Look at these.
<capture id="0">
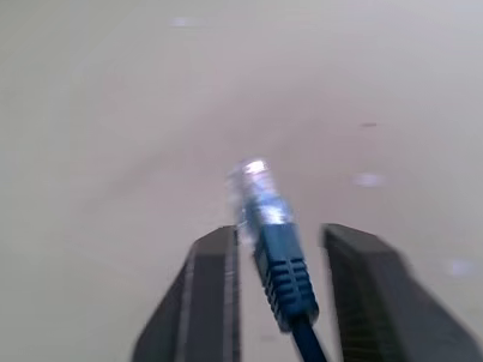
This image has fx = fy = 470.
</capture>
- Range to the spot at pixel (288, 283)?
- Somewhere near 4 inches.
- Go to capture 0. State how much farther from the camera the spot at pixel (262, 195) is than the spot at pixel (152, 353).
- Close to 2 inches.
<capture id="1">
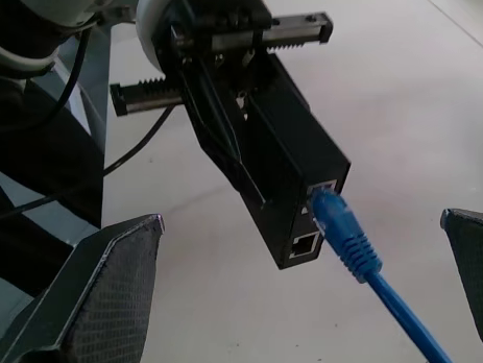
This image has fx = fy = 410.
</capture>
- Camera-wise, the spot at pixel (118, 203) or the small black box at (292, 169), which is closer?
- The small black box at (292, 169) is closer to the camera.
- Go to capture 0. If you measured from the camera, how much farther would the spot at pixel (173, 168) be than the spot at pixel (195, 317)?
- About 4 inches.
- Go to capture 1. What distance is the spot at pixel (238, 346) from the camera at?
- The spot at pixel (238, 346) sits about 9 inches away.
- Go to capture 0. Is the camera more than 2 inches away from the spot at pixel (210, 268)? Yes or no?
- Yes
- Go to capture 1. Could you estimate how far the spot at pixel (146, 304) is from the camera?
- Roughly 4 inches.
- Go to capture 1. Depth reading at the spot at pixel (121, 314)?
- 3 inches or so.
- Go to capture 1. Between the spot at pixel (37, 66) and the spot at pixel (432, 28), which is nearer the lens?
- Looks like the spot at pixel (37, 66).
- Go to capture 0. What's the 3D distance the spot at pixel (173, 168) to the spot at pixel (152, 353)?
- Approximately 4 inches.
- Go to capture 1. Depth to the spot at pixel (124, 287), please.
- Maybe 3 inches.
